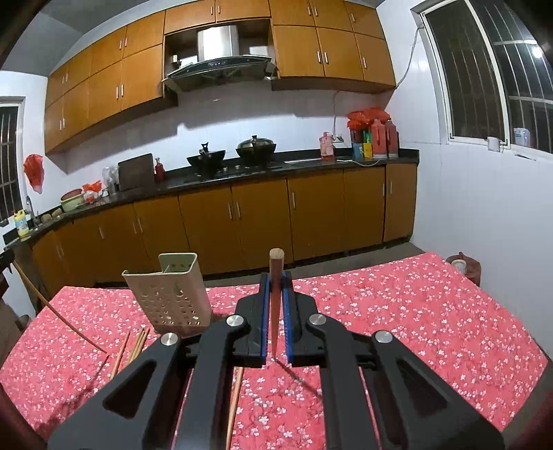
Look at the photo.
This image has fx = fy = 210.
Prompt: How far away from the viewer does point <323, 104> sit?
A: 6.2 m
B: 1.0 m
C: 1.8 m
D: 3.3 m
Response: C

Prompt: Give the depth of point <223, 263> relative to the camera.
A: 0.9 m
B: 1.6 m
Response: B

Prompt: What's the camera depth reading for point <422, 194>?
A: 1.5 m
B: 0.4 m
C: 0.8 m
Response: A

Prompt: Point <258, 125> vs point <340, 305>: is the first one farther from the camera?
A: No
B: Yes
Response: B

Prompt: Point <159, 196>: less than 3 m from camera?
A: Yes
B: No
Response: A

